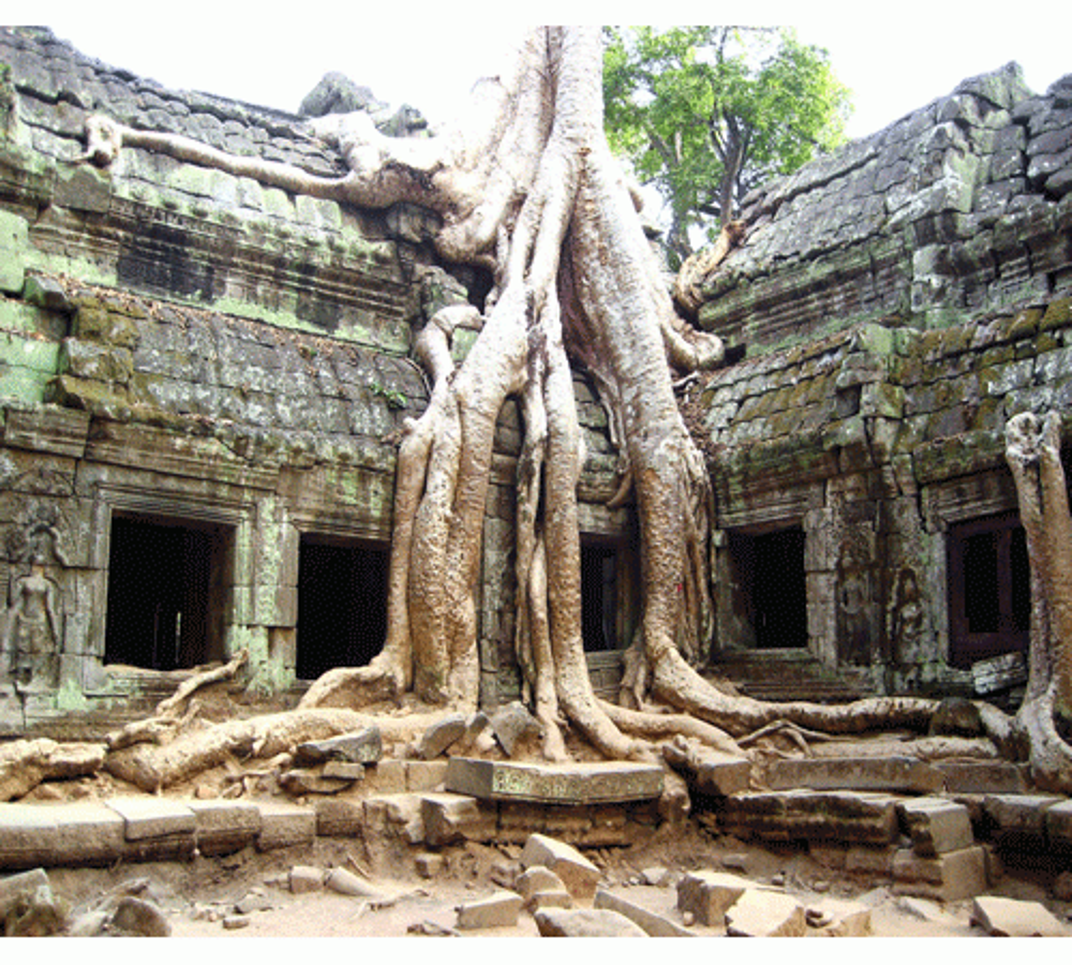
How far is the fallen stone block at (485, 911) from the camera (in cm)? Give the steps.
Edge pixels: (456, 914), (523, 906)
Actual span ≈ 26.9 cm
Span in the image = sqrt((523 - 456)^2 + (914 - 906)^2) = 67 px
Focal length ≈ 1180 px
Distance from the camera = focal length * actual span / span in the image = 1180 * 26.9 / 67 = 473.8 cm
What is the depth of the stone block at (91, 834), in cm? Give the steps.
Edge pixels: (59, 827), (124, 827)
Actual span ≈ 26.9 cm
Span in the image = 124 - 59 = 65 px
Distance from the camera = focal length * actual span / span in the image = 1180 * 26.9 / 65 = 488.3 cm
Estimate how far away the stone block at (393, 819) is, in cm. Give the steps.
Edge pixels: (363, 819), (423, 819)
Actual span ≈ 30.3 cm
Span in the image = 423 - 363 = 60 px
Distance from the camera = focal length * actual span / span in the image = 1180 * 30.3 / 60 = 595.9 cm
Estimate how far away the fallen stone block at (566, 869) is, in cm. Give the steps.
Edge pixels: (524, 843), (597, 886)
Actual span ≈ 38.1 cm
Span in the image = sqrt((597 - 524)^2 + (886 - 843)^2) = 85 px
Distance from the camera = focal length * actual span / span in the image = 1180 * 38.1 / 85 = 528.9 cm
